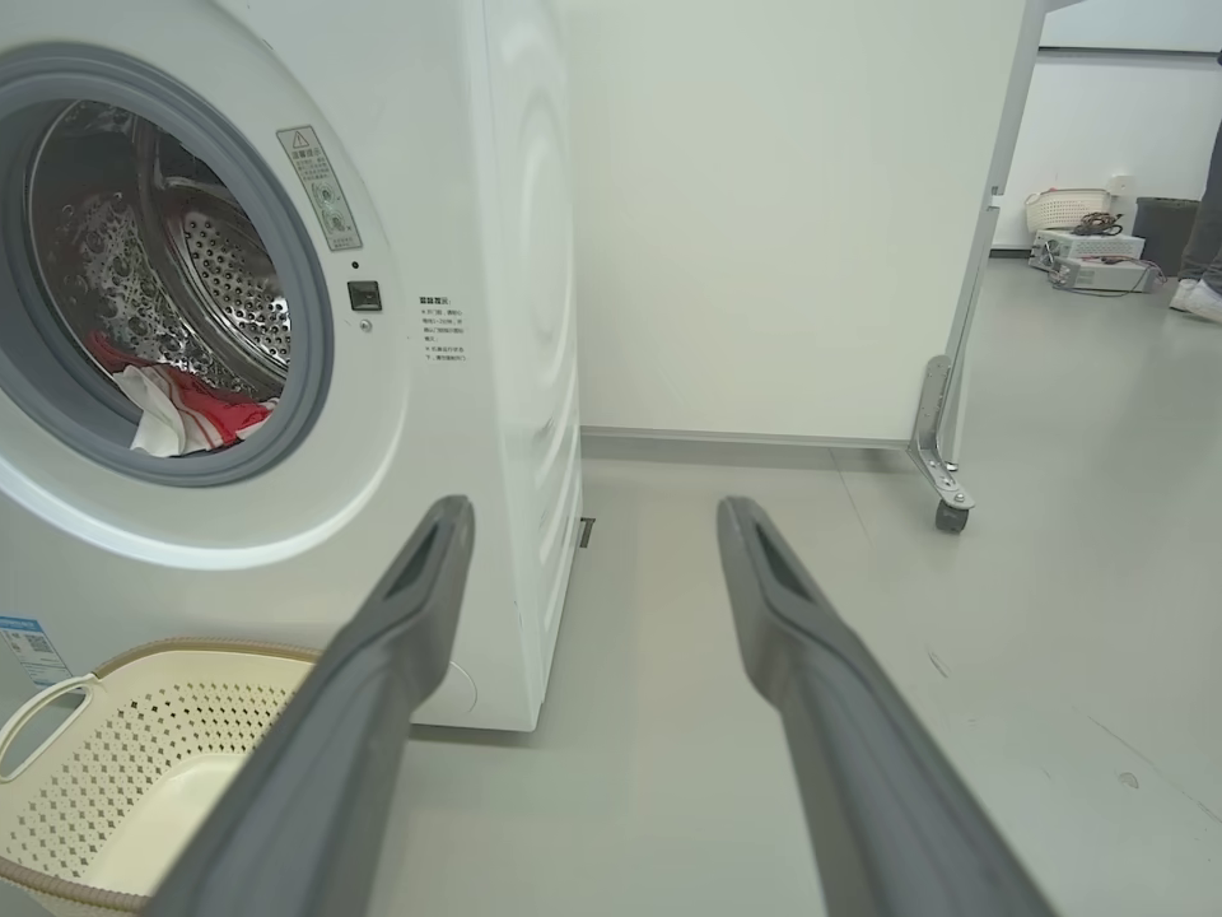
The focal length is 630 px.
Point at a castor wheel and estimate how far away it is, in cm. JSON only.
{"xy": [947, 517], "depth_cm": 93.5}
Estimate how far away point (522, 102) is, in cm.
46.4
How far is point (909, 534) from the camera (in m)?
0.943
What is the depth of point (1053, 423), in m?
1.252
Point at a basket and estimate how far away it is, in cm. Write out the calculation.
Location: (1055, 208)
Endpoints: (1027, 212), (1111, 202)
Size in pixels = √((1111 − 1027)² + (212 − 202)²) = 85 px
True size ≈ 31.4 cm
Distance from the camera = focal length × true size ÷ size in pixels = 630 × 31.4 ÷ 85 = 232.7 cm
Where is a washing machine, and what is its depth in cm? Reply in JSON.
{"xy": [127, 201], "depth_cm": 63.5}
